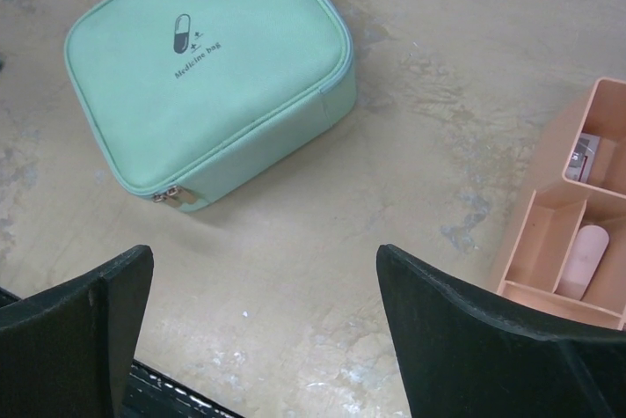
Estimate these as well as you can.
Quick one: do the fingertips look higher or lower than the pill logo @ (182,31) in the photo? lower
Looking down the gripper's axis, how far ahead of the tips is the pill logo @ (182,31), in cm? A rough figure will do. 28
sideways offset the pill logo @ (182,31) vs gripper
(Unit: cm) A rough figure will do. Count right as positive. -8
